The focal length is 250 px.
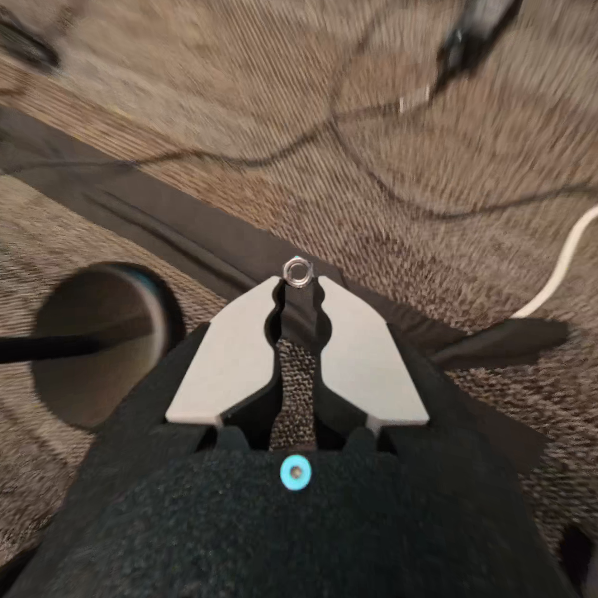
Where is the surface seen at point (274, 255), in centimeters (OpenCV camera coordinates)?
(-3.4, -6.1, 34.7)

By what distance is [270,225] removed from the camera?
0.353 meters

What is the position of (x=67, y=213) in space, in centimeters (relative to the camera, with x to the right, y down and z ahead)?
(-38.3, -14.2, 41.5)

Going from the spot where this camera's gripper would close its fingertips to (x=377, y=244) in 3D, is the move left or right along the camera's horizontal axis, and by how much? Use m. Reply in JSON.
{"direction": "right", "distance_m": 0.102}

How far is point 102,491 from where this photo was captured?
0.050 metres

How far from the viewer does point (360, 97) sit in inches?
13.72

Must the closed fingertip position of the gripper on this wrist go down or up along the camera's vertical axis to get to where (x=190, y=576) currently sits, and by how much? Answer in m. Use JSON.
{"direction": "down", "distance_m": 0.051}

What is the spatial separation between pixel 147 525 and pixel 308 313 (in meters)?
0.289

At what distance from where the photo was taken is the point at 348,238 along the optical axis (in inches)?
13.09

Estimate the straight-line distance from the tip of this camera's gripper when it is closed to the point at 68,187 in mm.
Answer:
507

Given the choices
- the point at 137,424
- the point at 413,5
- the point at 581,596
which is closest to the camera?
the point at 137,424

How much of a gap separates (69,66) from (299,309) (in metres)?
0.605

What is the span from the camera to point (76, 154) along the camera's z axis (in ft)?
1.394

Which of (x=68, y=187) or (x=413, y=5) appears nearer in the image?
(x=413, y=5)

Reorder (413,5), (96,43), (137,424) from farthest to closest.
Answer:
(96,43) → (413,5) → (137,424)

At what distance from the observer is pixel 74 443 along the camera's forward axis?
36.6cm

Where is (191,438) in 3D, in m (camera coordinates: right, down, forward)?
(-0.025, 0.033, 0.059)

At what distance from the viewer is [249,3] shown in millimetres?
397

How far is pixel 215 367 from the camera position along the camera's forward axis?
0.076 metres

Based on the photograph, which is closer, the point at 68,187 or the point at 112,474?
the point at 112,474

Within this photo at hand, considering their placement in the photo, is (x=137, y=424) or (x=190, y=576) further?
(x=137, y=424)

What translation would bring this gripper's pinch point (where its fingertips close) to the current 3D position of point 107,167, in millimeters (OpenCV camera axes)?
(-313, -205, 267)

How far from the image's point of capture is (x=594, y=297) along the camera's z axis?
0.276 meters

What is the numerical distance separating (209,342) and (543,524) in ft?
1.327

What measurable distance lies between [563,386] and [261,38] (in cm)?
61.5

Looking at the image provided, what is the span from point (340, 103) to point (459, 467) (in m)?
0.432

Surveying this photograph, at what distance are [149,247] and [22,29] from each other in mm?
476
